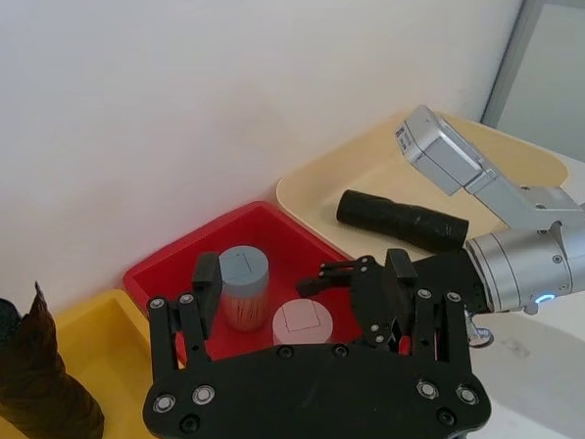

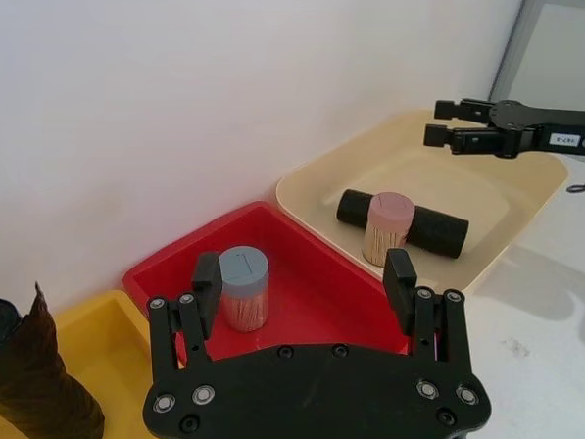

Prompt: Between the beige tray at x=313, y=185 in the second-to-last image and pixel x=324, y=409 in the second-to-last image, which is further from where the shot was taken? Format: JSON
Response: {"answer": "beige tray at x=313, y=185 in the second-to-last image"}

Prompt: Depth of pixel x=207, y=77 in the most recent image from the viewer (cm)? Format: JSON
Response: {"answer_cm": 34.4}

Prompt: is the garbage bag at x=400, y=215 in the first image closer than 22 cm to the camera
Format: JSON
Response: {"answer": false}

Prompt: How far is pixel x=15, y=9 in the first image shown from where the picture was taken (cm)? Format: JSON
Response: {"answer_cm": 22.6}

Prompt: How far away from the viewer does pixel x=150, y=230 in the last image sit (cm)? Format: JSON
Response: {"answer_cm": 37.5}

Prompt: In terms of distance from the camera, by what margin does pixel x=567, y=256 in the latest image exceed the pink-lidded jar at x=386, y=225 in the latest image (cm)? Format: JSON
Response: {"answer_cm": 7.7}

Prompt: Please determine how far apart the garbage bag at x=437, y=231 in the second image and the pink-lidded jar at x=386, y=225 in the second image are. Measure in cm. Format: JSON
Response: {"answer_cm": 8.1}

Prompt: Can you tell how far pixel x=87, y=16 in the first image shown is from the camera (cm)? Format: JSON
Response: {"answer_cm": 25.4}

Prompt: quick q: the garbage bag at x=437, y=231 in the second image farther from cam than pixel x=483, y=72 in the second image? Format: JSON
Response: {"answer": false}

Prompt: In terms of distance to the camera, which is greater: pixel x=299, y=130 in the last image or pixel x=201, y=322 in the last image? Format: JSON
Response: {"answer": "pixel x=299, y=130 in the last image"}

